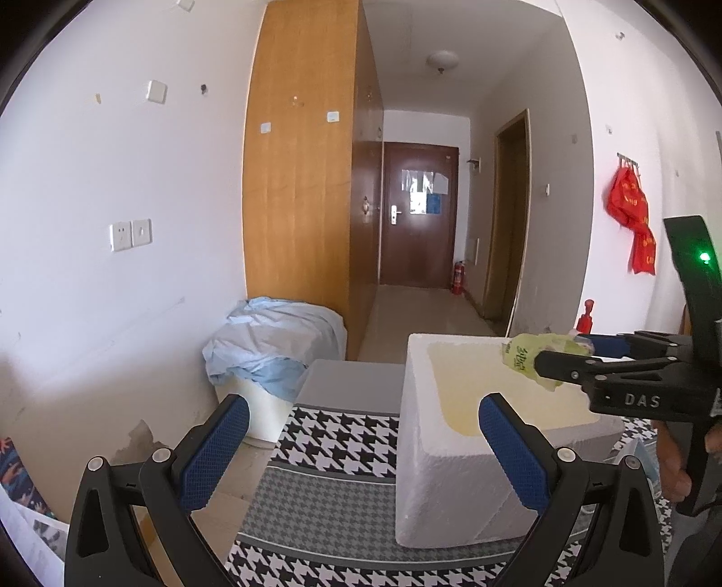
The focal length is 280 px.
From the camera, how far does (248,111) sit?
43.80 inches

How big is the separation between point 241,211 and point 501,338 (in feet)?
4.673

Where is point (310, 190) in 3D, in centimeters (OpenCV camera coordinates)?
(-26.2, -60.8, 125.9)

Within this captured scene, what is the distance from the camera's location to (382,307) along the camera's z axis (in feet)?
10.071

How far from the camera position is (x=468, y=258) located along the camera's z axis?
11.433 feet

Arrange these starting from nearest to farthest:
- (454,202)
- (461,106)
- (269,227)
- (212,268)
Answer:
1. (212,268)
2. (269,227)
3. (461,106)
4. (454,202)

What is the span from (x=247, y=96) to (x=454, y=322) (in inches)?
102.42

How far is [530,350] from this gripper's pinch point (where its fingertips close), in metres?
0.131

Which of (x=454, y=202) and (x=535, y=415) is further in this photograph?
(x=454, y=202)

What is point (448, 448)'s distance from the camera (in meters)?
0.148

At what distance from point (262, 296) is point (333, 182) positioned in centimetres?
72.7

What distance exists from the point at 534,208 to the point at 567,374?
2078mm

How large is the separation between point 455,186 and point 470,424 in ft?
12.350

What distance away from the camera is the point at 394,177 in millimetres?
3434

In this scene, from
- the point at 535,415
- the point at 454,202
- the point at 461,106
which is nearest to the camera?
the point at 535,415

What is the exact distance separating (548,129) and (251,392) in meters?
2.353

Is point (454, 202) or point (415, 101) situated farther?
point (454, 202)

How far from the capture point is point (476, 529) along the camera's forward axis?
7.05 inches

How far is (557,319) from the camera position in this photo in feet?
4.594

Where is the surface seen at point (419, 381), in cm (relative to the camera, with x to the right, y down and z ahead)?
(4.6, 5.5, 21.9)

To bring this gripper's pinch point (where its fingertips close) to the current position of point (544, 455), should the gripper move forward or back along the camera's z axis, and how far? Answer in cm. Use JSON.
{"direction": "back", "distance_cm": 6.6}

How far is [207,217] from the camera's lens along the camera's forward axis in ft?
3.407

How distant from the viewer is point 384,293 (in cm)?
356.5

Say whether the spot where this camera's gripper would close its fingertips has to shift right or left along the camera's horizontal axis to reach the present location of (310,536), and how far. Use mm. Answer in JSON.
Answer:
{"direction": "left", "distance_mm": 54}

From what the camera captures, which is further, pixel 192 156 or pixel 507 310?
pixel 507 310

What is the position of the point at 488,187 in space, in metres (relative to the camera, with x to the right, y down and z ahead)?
(1.375, -1.397, 2.621)

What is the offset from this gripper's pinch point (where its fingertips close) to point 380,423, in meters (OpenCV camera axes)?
(0.025, 0.127, 0.261)
